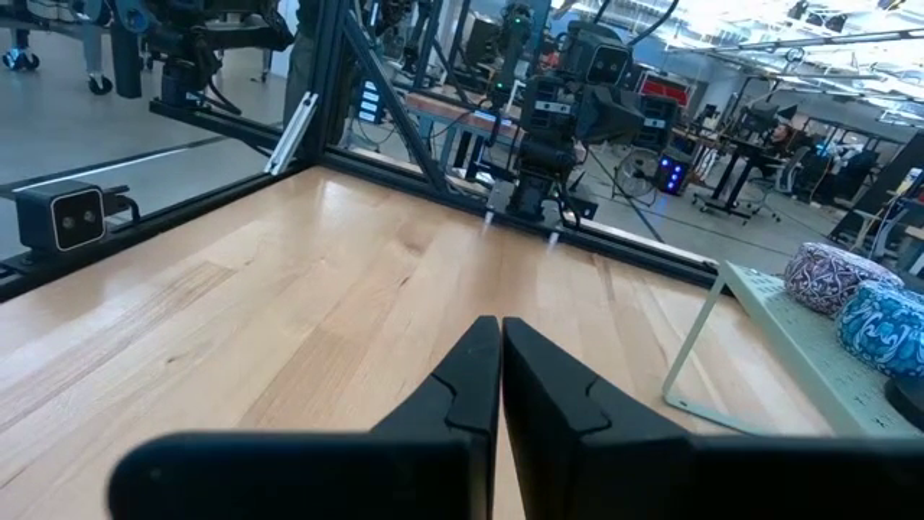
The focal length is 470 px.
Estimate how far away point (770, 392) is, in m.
0.492
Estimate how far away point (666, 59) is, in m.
4.483
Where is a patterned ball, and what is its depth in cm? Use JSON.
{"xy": [826, 272], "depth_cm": 32.1}
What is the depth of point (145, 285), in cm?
36.8
